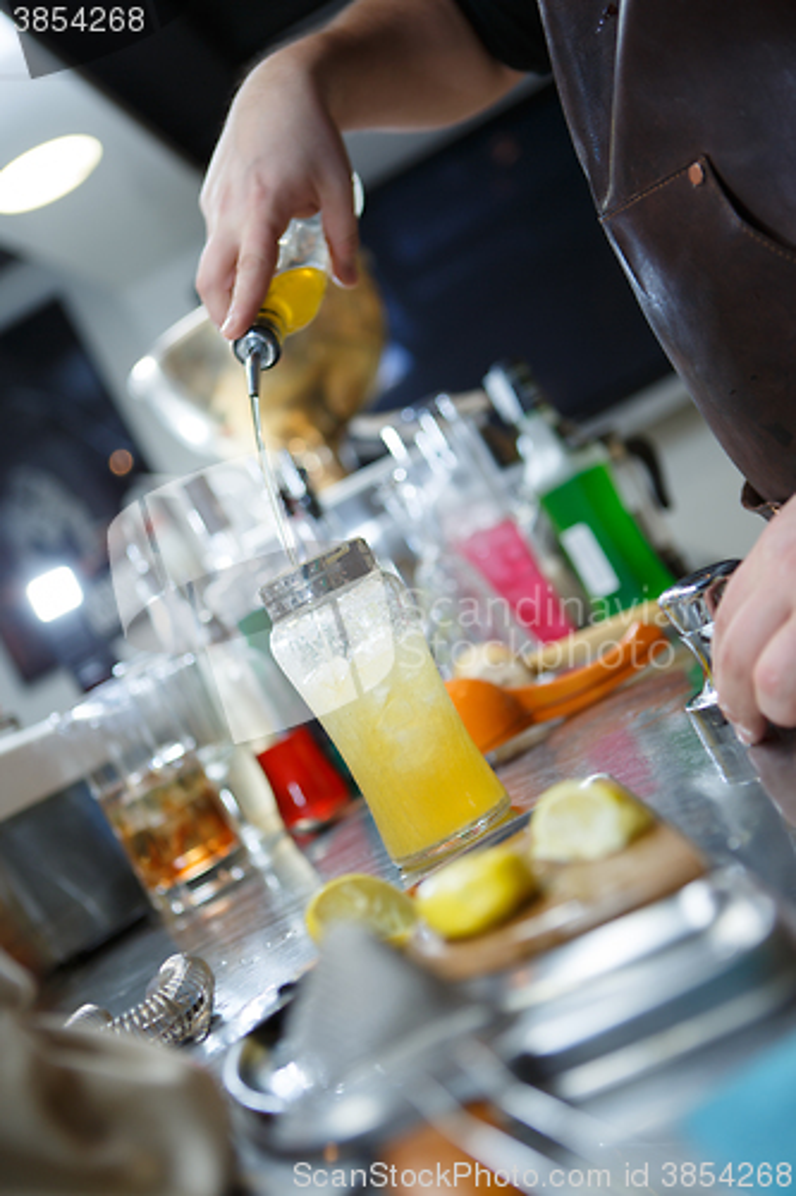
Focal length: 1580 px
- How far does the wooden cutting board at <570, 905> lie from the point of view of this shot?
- 28.6 in or so.
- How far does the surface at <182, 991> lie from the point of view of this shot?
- 39.7 in or so.
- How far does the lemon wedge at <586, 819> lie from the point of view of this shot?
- 30.5 in or so.
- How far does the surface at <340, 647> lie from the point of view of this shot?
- 44.6 in or so.
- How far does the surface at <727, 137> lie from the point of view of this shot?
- 43.9 in or so.
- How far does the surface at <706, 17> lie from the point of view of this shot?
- 43.2 in or so.
